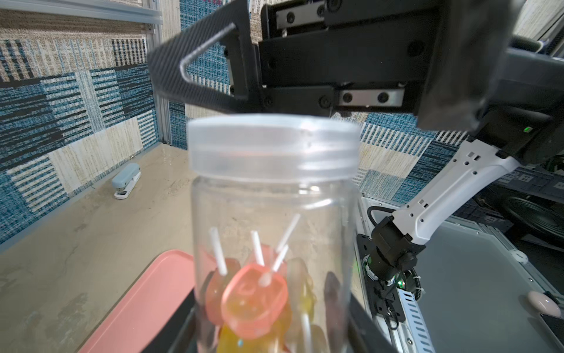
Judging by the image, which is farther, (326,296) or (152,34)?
(152,34)

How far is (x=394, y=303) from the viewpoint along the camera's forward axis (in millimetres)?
418

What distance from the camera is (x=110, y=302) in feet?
1.105

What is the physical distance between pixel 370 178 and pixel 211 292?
73.0cm

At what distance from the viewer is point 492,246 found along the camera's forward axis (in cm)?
62.9

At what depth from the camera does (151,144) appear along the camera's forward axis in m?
0.728

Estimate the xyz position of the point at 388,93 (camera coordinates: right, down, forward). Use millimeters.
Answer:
(59, -37, 101)

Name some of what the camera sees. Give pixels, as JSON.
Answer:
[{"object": "clear jar", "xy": [272, 214]}]

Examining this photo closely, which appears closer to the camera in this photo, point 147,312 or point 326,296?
point 326,296

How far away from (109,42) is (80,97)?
0.151 meters

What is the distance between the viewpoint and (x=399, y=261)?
38.9 cm

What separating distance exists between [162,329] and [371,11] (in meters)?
0.143

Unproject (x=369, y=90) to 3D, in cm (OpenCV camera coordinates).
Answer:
(5.1, -4.0, 10.4)

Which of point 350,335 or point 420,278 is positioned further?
point 420,278

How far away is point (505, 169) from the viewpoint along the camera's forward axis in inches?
11.51

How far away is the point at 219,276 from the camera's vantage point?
0.062m

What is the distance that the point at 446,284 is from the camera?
1.599 feet

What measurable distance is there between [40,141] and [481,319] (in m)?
1.022
